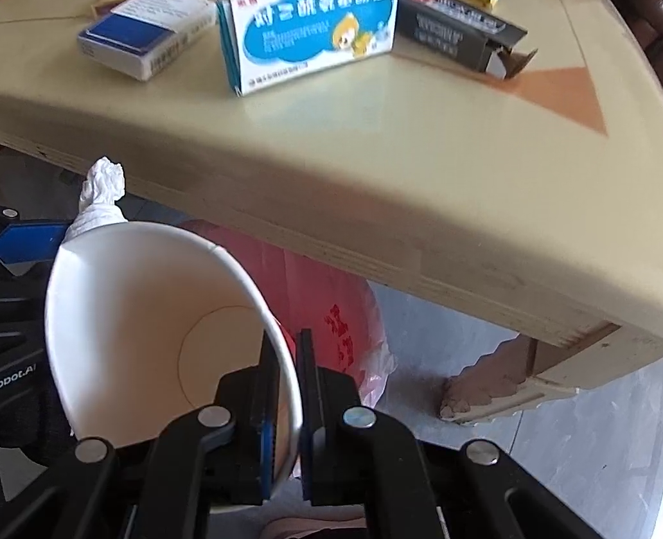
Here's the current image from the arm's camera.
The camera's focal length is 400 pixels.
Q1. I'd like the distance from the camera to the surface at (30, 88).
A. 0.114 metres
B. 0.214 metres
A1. B

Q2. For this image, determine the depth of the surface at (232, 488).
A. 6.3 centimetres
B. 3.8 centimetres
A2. A

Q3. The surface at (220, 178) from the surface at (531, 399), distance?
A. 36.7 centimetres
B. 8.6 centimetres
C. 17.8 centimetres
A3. A

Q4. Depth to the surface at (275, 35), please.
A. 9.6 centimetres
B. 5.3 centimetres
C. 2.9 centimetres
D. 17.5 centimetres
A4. D

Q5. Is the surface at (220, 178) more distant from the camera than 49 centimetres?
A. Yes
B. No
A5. B

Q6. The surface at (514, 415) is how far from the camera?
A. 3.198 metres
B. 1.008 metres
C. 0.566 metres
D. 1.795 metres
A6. C

